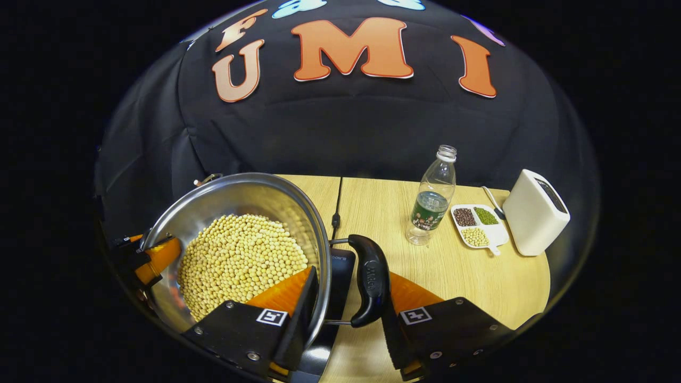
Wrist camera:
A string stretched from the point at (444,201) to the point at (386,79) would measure 411 mm.
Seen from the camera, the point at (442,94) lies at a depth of 361 mm.
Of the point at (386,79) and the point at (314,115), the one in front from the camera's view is the point at (386,79).
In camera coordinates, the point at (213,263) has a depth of 158 mm.
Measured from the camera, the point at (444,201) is 243 mm away.
